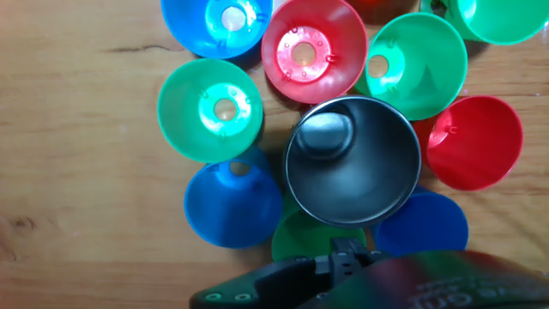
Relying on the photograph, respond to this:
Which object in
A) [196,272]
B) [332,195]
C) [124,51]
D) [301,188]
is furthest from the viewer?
[196,272]

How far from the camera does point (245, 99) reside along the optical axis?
370 mm

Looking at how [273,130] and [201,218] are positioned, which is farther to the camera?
[273,130]

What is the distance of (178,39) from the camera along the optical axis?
10.74 inches

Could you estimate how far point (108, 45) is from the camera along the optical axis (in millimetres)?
359

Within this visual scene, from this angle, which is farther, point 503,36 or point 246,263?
point 246,263

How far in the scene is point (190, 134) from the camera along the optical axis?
0.34 meters

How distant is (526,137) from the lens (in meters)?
0.40

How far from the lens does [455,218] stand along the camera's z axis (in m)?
0.33

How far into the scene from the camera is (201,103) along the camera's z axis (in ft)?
1.22

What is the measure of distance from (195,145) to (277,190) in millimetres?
77

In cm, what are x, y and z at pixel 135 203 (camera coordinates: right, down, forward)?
(-14.8, 4.8, 39.6)

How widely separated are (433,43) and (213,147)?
202 millimetres

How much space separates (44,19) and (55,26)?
0.01 m

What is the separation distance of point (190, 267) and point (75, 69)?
0.23 metres

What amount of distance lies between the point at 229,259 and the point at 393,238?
172mm

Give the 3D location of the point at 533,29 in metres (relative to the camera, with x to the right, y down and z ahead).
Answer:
(0.185, -0.092, 0.284)

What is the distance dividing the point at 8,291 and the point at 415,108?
0.45 metres

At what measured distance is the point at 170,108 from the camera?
0.985ft

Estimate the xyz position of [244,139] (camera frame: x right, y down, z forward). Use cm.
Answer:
(-2.9, -1.4, 32.2)

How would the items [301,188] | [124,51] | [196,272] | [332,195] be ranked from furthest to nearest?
1. [196,272]
2. [124,51]
3. [332,195]
4. [301,188]

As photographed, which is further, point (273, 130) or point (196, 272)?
point (196, 272)

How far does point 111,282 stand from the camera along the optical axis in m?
0.42
